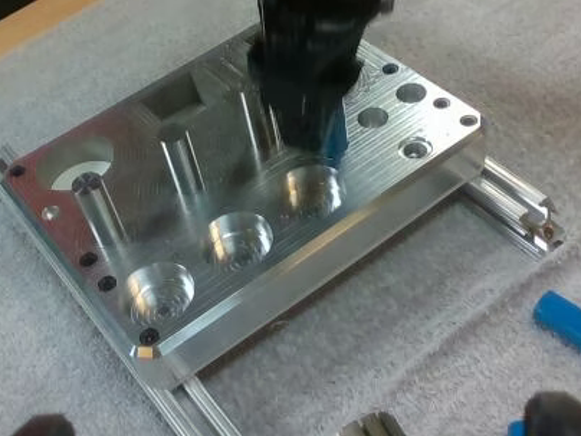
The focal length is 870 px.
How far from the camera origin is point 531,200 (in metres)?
0.497

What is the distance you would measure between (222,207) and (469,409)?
16.5cm

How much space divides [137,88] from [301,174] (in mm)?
206

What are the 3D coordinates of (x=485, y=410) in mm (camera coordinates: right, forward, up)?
(96, 442, -95)

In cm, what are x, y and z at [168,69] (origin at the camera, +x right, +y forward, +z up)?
(-9.0, 64.6, 11.0)

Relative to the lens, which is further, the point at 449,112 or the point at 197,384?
the point at 449,112

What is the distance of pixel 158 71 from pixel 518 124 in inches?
10.29

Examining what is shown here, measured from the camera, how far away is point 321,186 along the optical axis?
1.565ft

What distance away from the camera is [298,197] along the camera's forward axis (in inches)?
18.71

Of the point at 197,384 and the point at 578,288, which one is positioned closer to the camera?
the point at 197,384

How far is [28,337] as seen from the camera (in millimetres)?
505

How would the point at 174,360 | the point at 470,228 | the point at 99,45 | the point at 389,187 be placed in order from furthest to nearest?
1. the point at 99,45
2. the point at 470,228
3. the point at 389,187
4. the point at 174,360

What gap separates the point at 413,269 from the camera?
50.2 centimetres

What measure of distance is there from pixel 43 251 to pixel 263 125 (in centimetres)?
14.3

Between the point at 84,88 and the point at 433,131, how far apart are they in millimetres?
284

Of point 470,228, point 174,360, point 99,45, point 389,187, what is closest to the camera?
point 174,360

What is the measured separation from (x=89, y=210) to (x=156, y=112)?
0.109 meters

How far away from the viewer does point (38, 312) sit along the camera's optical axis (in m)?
0.516

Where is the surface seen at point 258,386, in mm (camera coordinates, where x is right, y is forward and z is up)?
(-17, 466, -89)

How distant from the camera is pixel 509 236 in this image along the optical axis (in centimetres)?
50.8

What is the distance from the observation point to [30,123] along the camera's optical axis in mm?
628

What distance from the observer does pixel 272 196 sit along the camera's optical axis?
18.84 inches

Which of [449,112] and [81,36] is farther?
[81,36]
